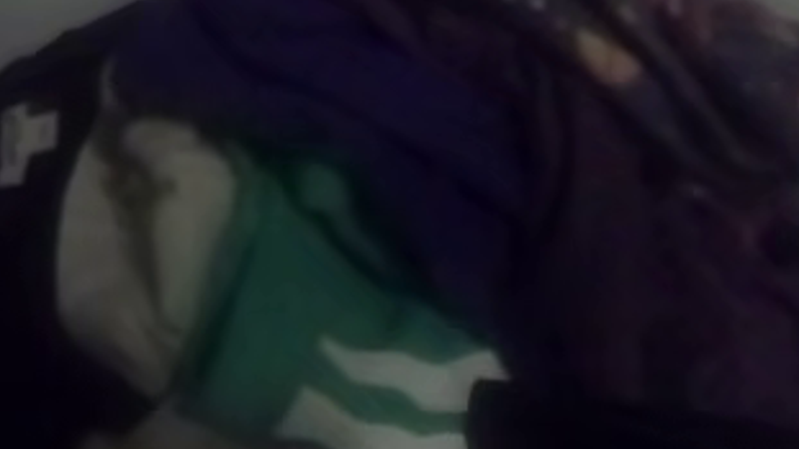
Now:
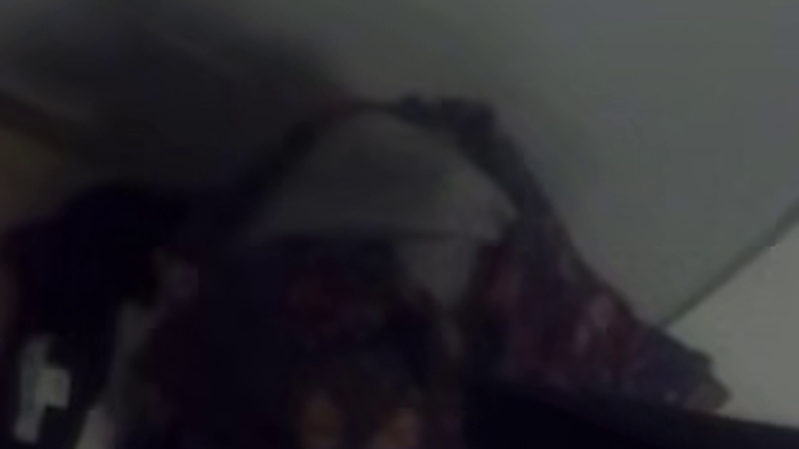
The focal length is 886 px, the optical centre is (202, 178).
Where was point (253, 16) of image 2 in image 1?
hidden
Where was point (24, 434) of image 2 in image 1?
[8, 180]
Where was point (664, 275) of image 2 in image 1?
hidden
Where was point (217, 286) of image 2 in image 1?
out of view
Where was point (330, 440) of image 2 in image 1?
out of view
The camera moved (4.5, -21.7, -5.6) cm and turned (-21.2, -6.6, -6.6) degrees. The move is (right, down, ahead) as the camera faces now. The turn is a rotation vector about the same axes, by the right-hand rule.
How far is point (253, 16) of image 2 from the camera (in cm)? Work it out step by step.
Same point in image 1: hidden, so can't triangulate
Estimated depth ≈ 62.1 cm
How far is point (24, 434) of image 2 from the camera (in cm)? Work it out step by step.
Same point in image 1: (8, 180)
Lens distortion: too large to triangulate
Estimated depth ≈ 34.0 cm
